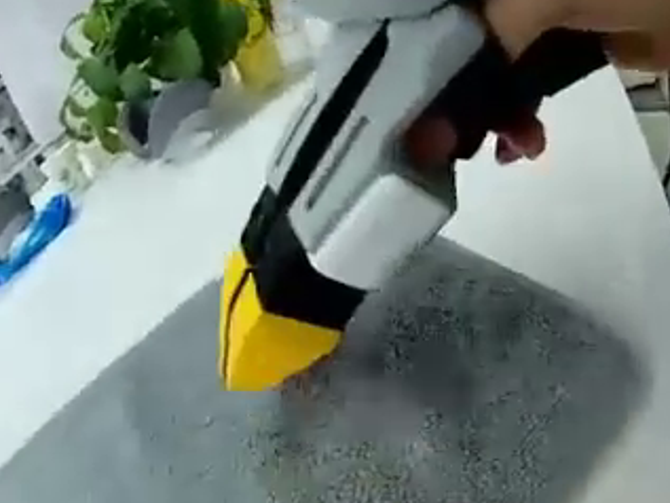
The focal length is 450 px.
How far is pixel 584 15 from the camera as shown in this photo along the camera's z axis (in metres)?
0.079

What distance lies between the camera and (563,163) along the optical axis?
0.244 meters

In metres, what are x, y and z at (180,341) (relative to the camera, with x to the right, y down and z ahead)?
(-0.078, 0.041, 0.210)

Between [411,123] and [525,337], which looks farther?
[525,337]

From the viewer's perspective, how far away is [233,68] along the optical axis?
2.033ft

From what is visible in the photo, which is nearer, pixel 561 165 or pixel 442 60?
pixel 442 60

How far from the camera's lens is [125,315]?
28.4 cm

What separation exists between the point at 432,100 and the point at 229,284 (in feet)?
0.305

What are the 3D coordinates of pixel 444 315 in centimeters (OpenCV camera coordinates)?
(4.3, 2.5, 17.1)

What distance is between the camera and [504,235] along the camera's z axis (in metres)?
0.210

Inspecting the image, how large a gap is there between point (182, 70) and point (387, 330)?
1.582 ft

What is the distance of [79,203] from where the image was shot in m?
0.600

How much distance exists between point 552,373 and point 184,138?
0.494 meters

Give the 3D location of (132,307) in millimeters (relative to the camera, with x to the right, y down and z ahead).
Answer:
(-143, 33, 288)

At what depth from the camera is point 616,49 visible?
0.326 ft

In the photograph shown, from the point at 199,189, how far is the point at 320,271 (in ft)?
1.084

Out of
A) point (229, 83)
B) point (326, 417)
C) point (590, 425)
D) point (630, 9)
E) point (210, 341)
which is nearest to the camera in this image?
point (630, 9)

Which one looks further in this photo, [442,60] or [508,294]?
[508,294]

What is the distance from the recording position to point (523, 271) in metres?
0.187

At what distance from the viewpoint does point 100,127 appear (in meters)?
0.578

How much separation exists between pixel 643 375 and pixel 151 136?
529 millimetres

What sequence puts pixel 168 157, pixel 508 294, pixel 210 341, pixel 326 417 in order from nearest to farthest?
1. pixel 326 417
2. pixel 508 294
3. pixel 210 341
4. pixel 168 157

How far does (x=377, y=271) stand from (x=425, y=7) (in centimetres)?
6.2
